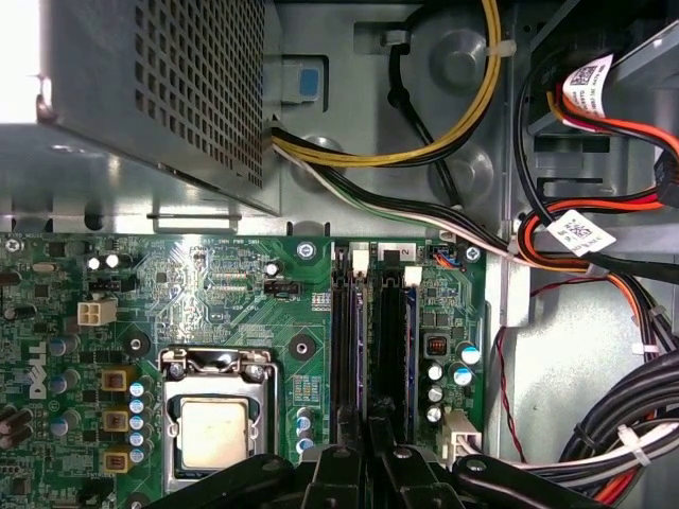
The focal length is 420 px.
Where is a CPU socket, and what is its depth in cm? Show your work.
Position in the image: (220, 391)
Edges: (163, 419), (278, 414)
Apparent span = √((278 − 163)² + (419 − 414)²) = 115 px
Real span ≈ 5.1 cm
Distance from the camera = focal length × real span / apparent span = 420 × 5.1 / 115 = 18.6 cm
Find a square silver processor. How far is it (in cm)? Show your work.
Position in the image: (213, 437)
Edges: (179, 434), (248, 434)
Apparent span = 248 − 179 = 69 px
Real span ≈ 3.1 cm
Distance from the camera = focal length × real span / apparent span = 420 × 3.1 / 69 = 18.9 cm
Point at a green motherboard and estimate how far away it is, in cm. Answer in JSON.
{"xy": [159, 354], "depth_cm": 18.4}
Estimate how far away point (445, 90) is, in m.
0.192
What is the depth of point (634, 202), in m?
0.123
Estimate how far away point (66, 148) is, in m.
0.056
